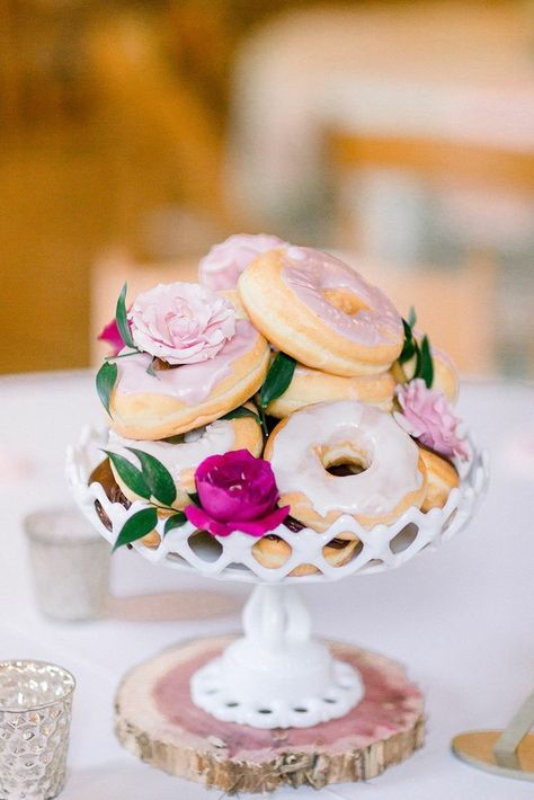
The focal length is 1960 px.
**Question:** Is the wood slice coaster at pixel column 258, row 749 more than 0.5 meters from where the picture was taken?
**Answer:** Yes.

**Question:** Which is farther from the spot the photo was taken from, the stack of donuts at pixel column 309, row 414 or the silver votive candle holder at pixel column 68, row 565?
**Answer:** The silver votive candle holder.

